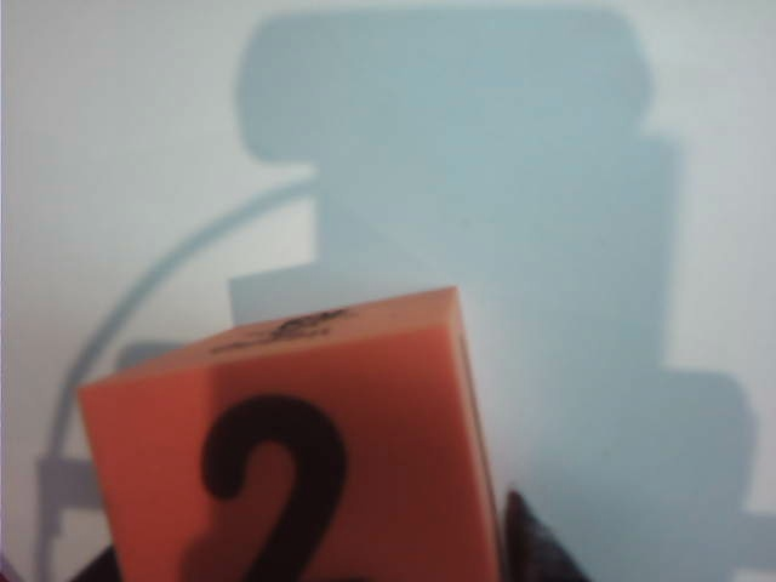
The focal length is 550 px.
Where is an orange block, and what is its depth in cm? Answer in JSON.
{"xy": [306, 448], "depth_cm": 7.1}
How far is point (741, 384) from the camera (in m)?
0.11
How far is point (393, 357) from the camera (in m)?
0.07
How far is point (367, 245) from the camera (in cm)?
12.1
